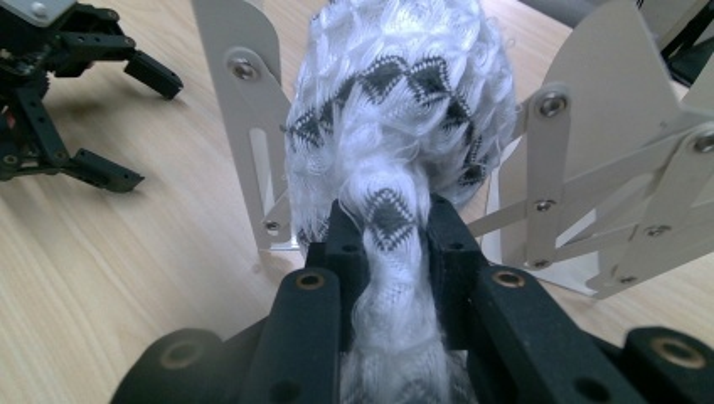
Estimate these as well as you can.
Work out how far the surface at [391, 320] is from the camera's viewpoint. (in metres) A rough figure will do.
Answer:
0.07 metres
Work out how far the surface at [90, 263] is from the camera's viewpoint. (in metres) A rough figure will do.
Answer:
0.23 metres
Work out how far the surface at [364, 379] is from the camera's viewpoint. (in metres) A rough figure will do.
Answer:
0.07 metres
